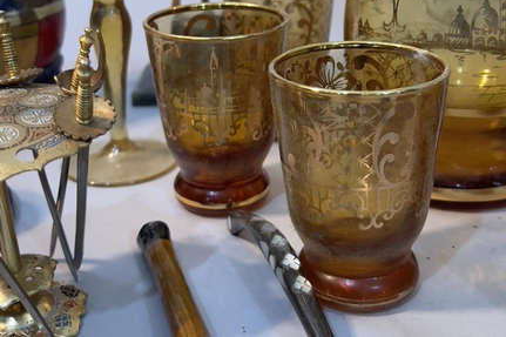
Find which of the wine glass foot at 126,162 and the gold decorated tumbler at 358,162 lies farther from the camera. wine glass foot
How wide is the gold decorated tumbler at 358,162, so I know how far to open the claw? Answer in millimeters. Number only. 47
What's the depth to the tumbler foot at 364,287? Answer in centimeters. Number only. 35.7
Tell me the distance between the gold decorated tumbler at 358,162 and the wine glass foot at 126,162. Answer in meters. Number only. 0.154
